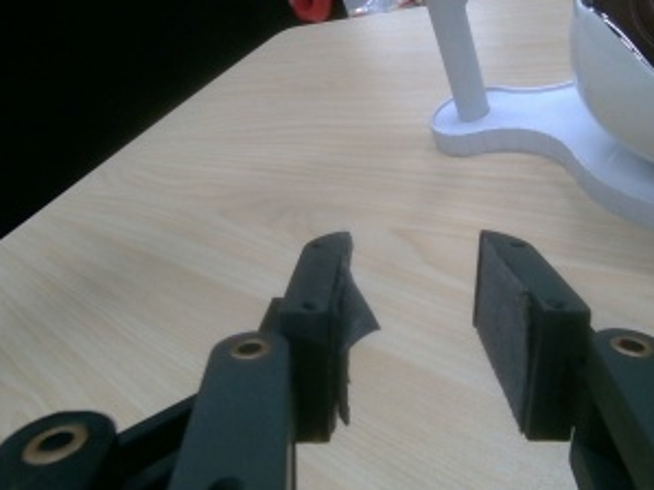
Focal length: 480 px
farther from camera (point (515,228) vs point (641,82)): point (515,228)
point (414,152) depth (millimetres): 321
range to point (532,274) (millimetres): 80
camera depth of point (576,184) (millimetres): 233
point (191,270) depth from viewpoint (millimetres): 329
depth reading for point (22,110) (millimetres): 650
